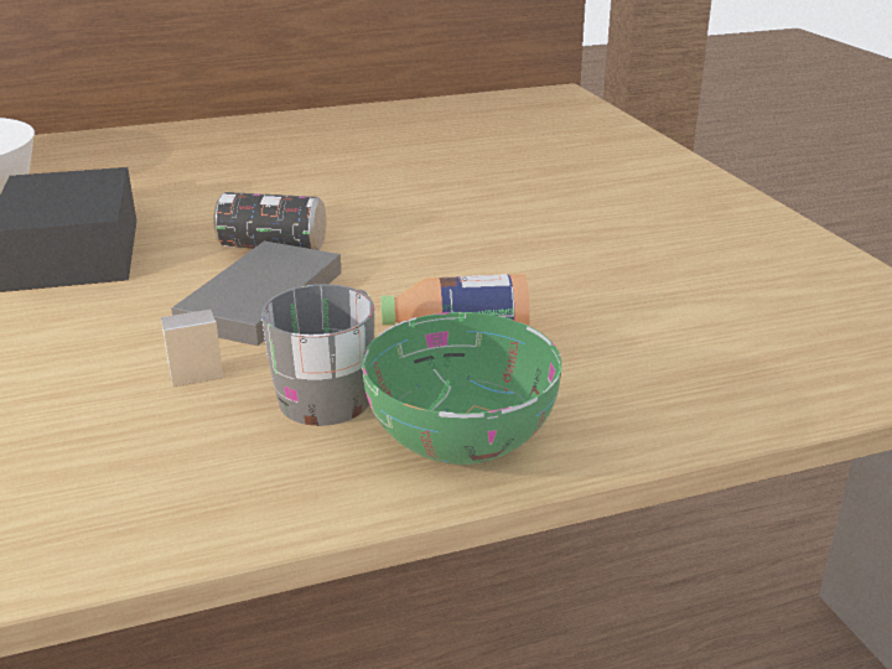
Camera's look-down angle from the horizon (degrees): 29
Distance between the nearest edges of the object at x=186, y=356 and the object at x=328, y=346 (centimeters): 6.0
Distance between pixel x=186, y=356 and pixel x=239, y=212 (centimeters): 29.5
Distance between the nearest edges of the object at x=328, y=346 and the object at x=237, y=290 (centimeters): 8.0
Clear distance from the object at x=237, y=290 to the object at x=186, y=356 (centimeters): 4.4
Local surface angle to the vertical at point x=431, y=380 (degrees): 40
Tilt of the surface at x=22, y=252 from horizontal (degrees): 90
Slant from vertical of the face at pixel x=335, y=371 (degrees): 3
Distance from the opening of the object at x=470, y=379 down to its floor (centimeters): 6.9
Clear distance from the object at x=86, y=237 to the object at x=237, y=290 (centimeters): 11.6
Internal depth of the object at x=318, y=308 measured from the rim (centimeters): 9.0
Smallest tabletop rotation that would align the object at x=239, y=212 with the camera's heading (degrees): 82
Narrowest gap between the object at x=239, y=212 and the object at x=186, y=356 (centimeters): 24.5
